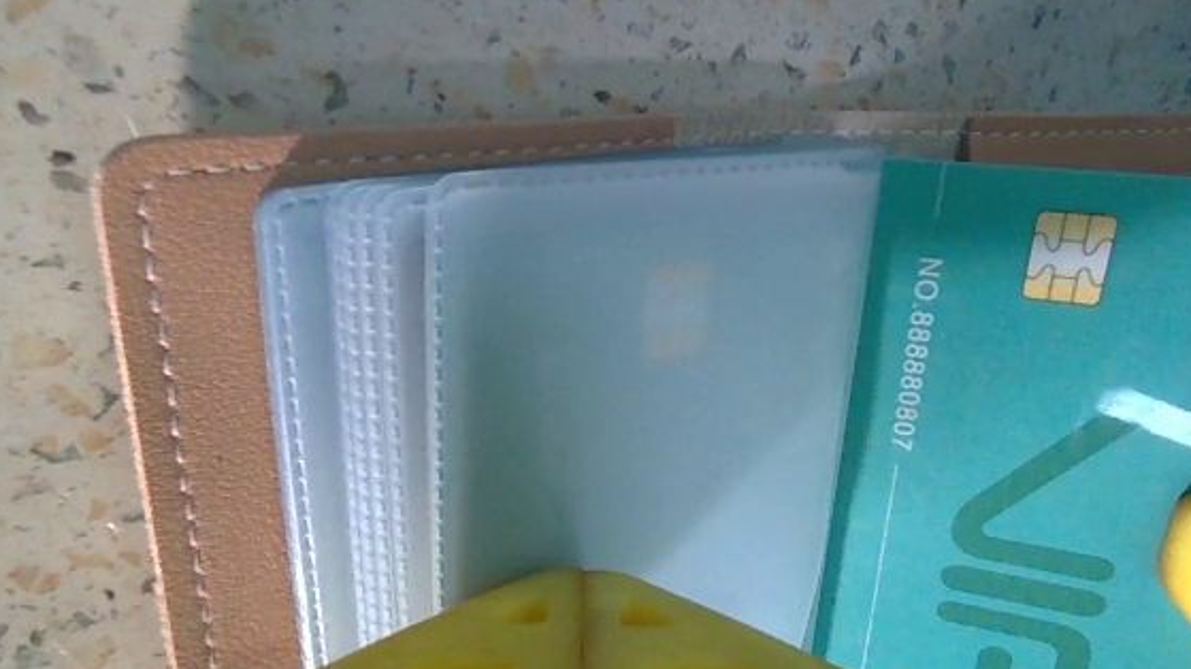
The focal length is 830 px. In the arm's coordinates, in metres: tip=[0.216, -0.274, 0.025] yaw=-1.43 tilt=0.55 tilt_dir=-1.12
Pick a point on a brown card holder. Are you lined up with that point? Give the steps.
Brown card holder: at (190, 446)
Going straight down, the gripper lands at: (521, 550)
Gap right in the picture ≈ -0.037 m
Gap up in the picture ≈ 0.026 m
Picture right, in the arm's axes = (cos(yaw), sin(yaw)) = (cos(-1.43), sin(-1.43)) = (0.140, -0.990)
Picture up, in the arm's axes = (-sin(yaw), cos(yaw)) = (0.990, 0.140)
Move = gap right × picture right + gap up × picture up = -0.037 × (0.140, -0.990) + 0.026 × (0.990, 0.140) = (0.021, 0.040) m
Target = tip + move = (0.216, -0.274) + (0.021, 0.040) = (0.237, -0.234) m
Distance to move = √(0.021² + 0.040²) = 0.045 m
Lined up (within 0.02 m)? 0.045 ≥ 0.02, so no
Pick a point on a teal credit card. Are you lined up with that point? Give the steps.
Teal credit card: at (998, 446)
Going straight down, the gripper lands at: (521, 550)
Gap right in the picture ≈ 0.052 m
Gap up in the picture ≈ 0.014 m
Picture right, in the arm's axes = (cos(yaw), sin(yaw)) = (cos(-1.43), sin(-1.43)) = (0.140, -0.990)
Picture up, in the arm's axes = (-sin(yaw), cos(yaw)) = (0.990, 0.140)
Move = gap right × picture right + gap up × picture up = 0.052 × (0.140, -0.990) + 0.014 × (0.990, 0.140) = (0.021, -0.050) m
Target = tip + move = (0.216, -0.274) + (0.021, -0.050) = (0.237, -0.324) m
Distance to move = √(0.021² + (-0.050)²) = 0.054 m
Lined up (within 0.02 m)? 0.054 ≥ 0.02, so no
